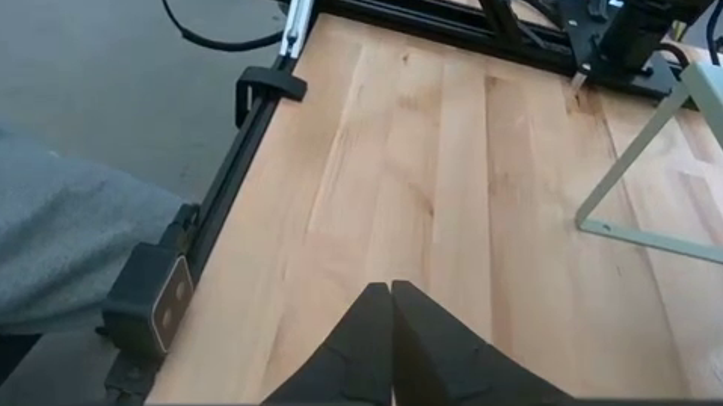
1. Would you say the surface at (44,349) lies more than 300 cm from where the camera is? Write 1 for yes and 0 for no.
0
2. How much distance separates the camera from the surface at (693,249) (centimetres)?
42 cm
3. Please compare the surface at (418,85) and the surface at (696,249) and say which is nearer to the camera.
the surface at (696,249)
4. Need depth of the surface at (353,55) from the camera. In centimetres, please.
53 cm
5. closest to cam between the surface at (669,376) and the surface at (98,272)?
the surface at (669,376)
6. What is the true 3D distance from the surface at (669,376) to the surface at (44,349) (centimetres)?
117 cm
